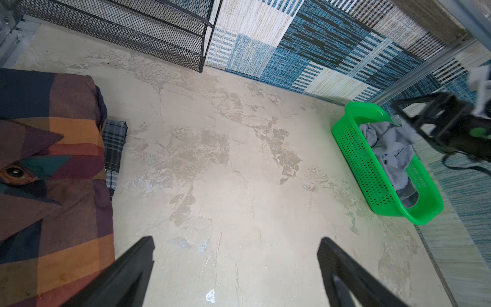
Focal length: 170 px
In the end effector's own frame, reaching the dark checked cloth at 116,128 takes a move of 8.3 inches left, 0.9 inches down and 9.3 inches forward.
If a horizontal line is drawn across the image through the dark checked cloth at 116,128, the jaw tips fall below it.
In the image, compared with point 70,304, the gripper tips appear higher.
